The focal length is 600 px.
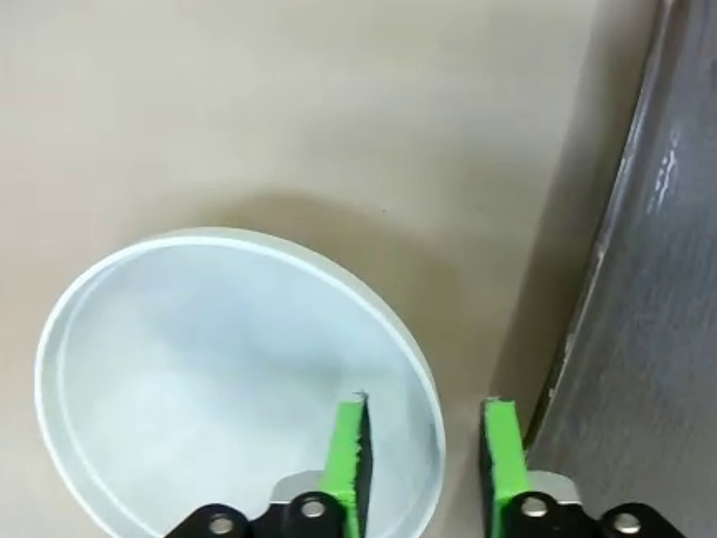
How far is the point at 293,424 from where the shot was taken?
0.612 feet

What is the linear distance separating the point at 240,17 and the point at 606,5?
10.1cm

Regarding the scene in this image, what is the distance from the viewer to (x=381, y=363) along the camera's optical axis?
0.536 feet

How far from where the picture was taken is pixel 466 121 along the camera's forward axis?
159mm

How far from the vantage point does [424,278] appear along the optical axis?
175mm

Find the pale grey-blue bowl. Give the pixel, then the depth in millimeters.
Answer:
(212, 366), 182 millimeters

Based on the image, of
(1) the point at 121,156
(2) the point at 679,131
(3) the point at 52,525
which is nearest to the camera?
(2) the point at 679,131

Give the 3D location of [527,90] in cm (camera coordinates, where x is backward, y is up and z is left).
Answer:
(-15.5, 4.9, -4.5)

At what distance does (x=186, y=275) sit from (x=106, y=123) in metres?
0.055

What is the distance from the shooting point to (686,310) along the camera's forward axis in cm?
16.7

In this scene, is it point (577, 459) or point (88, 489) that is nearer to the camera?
point (88, 489)

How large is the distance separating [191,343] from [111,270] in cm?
3.7

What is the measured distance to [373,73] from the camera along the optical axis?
6.22 inches

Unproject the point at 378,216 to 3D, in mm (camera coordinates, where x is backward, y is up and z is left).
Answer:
(-170, 15, -6)

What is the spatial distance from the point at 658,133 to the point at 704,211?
28mm

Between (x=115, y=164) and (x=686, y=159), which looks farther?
(x=115, y=164)

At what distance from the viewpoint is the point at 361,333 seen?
163 millimetres

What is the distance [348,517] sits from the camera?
4.14 inches
